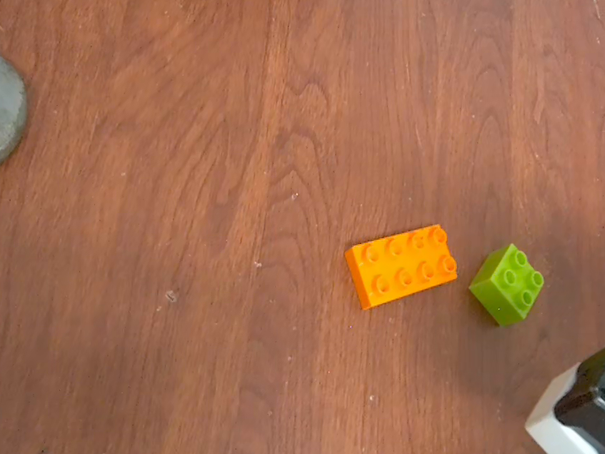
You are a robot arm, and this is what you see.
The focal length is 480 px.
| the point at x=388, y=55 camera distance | 32.8 centimetres |
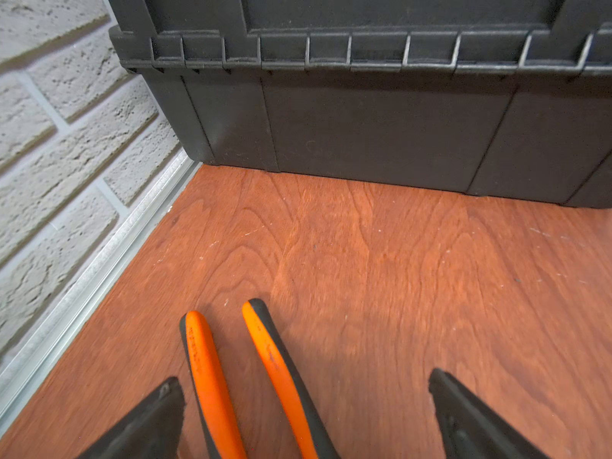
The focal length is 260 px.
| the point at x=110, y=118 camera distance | 26.9 centimetres |
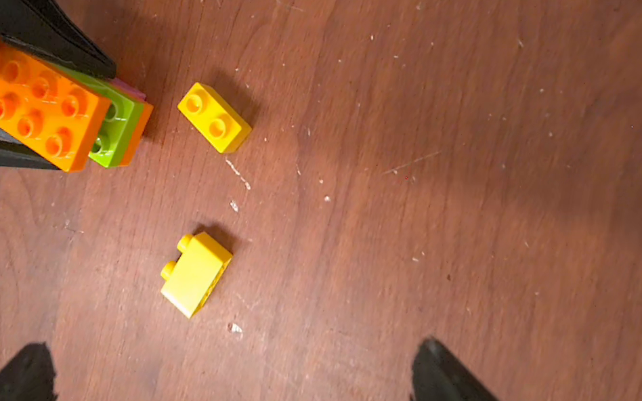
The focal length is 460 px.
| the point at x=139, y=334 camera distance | 24.3 centimetres |
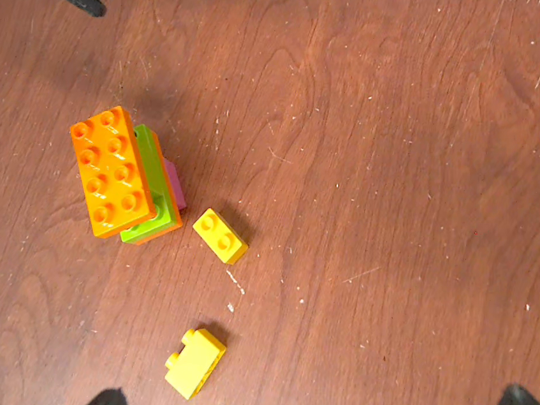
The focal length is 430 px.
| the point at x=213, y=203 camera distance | 29.6 centimetres |
